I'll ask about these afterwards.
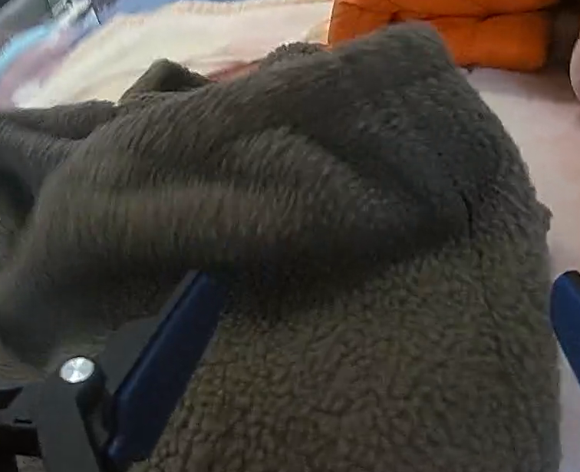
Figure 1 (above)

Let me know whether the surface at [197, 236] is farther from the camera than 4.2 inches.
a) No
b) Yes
b

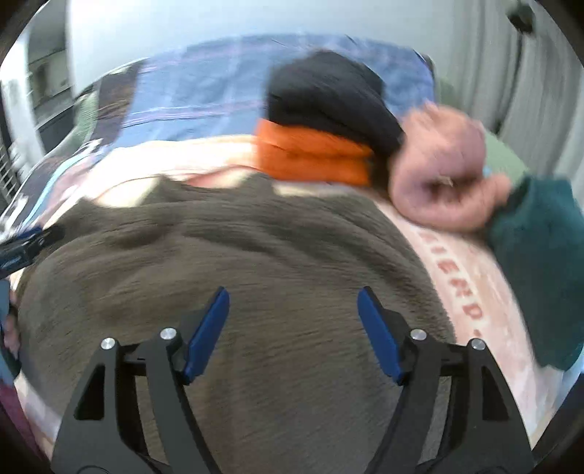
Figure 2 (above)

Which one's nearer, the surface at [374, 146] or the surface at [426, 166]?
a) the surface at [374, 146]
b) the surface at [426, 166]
b

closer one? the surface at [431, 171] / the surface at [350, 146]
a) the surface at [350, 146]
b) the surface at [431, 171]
b

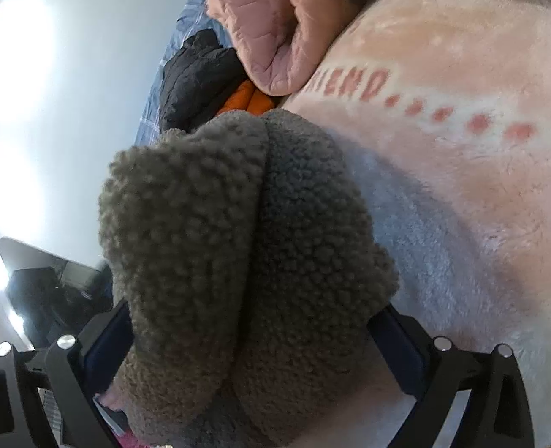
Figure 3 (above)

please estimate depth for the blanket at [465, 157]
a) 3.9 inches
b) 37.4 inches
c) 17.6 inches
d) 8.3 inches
a

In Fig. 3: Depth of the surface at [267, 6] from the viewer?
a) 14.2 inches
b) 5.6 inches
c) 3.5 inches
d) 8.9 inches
d

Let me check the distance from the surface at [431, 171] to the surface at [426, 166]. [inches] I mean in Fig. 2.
0.4 inches.

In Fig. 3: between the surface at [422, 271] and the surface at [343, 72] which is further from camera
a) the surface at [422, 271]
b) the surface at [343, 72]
b

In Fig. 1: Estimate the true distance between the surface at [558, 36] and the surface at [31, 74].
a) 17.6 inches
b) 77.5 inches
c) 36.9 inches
c

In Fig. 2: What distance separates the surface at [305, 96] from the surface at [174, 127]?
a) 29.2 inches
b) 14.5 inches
a

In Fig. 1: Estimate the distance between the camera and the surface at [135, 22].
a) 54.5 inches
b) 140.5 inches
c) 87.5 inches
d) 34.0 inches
d

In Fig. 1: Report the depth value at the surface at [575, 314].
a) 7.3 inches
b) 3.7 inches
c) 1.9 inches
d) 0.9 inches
b

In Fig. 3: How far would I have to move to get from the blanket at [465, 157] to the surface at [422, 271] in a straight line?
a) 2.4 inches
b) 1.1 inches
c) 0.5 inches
a

